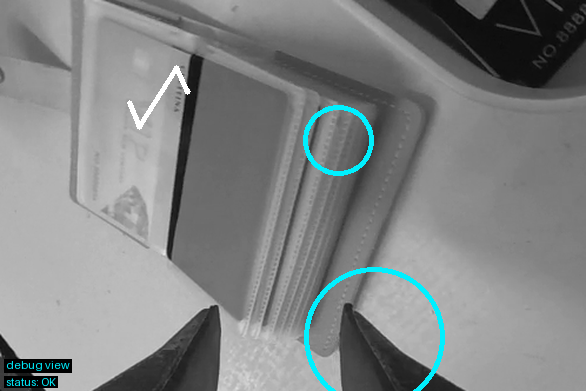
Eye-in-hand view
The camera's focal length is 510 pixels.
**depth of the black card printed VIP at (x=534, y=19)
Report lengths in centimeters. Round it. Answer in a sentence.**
That's 12 cm.

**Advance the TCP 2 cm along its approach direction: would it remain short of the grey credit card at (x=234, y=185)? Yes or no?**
Yes

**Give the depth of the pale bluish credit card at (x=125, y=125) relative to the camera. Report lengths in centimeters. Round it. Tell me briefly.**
22 cm.

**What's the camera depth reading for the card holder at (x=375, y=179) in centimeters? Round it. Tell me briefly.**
17 cm.

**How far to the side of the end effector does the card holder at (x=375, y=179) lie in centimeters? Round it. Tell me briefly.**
3 cm to the right or so.

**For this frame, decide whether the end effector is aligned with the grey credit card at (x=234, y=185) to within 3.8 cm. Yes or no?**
Yes

